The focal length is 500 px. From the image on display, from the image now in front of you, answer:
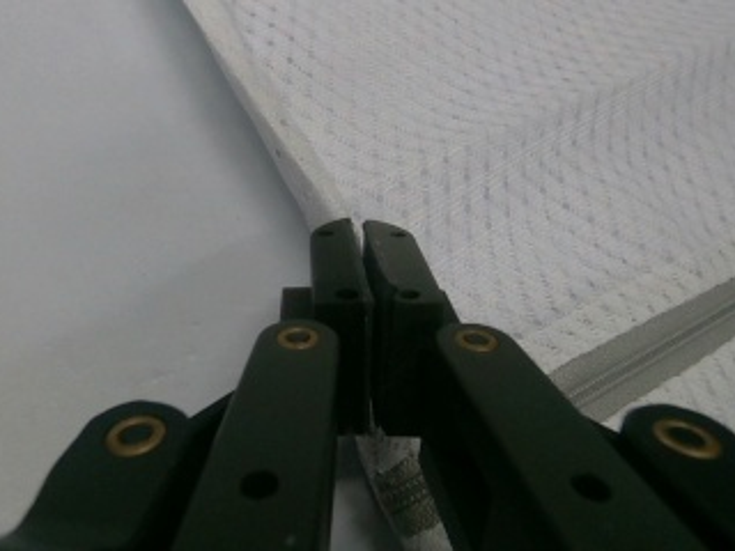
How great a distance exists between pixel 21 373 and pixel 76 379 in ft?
0.035

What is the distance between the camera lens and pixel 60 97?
120 millimetres

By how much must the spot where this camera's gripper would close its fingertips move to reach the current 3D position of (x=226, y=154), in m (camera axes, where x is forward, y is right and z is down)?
(0.017, -0.031, -0.026)

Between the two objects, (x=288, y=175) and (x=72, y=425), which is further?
(x=288, y=175)

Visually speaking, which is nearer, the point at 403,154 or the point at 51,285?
the point at 51,285

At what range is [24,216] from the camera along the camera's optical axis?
10.6 cm

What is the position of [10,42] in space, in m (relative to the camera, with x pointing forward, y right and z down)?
(0.123, -0.095, -0.062)

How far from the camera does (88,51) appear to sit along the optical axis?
12.8 centimetres

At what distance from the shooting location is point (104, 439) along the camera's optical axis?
0.056 meters

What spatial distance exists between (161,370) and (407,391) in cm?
5.1

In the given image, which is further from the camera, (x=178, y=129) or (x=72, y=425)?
(x=178, y=129)

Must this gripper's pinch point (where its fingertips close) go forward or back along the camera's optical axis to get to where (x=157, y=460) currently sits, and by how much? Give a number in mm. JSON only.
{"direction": "back", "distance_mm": 53}

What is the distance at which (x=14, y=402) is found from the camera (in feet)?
0.297

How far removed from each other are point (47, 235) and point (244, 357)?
0.052 meters

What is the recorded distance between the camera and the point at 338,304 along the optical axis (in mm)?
79

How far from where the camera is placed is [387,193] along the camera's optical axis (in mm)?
122

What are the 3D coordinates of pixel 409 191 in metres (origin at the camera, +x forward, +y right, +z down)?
(0.124, 0.010, -0.021)

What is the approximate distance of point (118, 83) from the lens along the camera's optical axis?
12.6cm

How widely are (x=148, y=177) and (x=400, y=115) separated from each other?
6.9 cm

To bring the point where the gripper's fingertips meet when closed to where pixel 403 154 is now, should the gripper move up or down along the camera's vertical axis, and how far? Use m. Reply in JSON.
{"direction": "up", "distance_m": 0.027}

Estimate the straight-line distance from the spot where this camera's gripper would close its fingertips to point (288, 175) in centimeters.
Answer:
2.5

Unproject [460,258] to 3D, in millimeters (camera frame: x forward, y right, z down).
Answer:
(119, 21, -4)

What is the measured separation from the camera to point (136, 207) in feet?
0.370

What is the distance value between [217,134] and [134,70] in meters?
0.030
